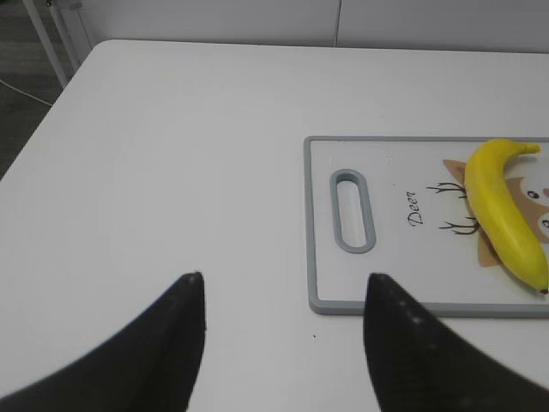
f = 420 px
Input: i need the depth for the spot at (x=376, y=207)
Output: 447 millimetres
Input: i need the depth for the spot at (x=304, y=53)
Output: 661 millimetres
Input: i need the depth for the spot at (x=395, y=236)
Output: 421 millimetres
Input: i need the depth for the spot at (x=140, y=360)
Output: 75 millimetres
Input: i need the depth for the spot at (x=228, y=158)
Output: 505 millimetres
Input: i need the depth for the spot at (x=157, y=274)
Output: 401 millimetres
